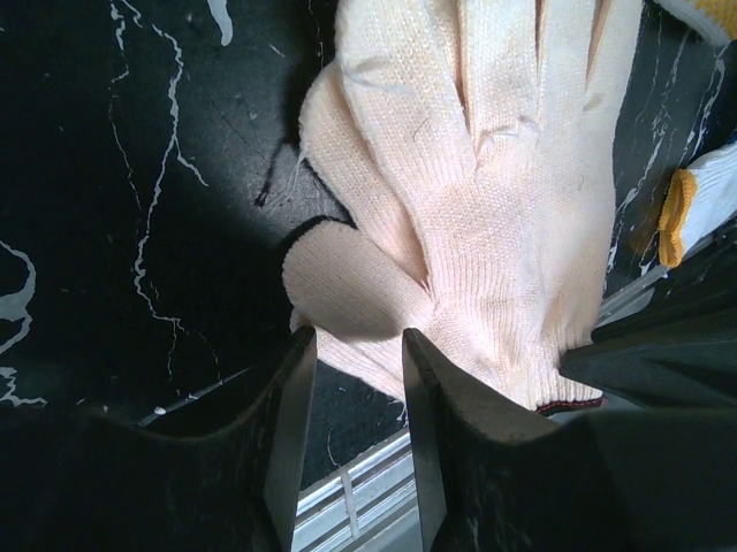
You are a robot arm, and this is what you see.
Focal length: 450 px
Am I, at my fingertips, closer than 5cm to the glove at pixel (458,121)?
No.

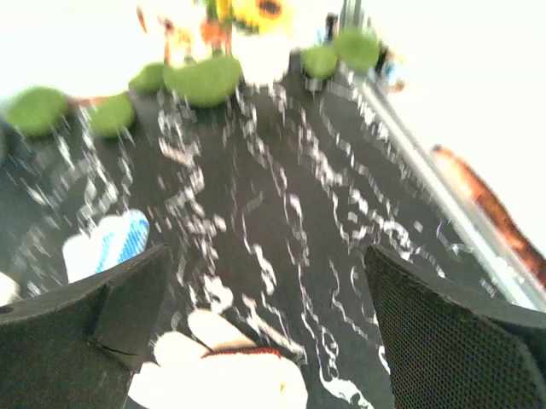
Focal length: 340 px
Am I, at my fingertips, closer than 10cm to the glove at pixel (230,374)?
No.

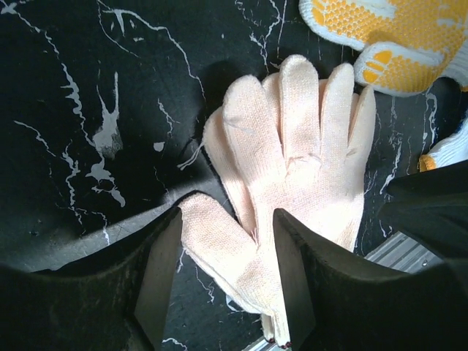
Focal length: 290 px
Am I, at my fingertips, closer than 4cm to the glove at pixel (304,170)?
No.

